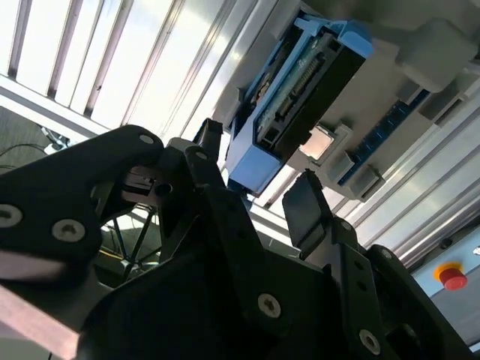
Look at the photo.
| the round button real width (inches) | 1.1 |
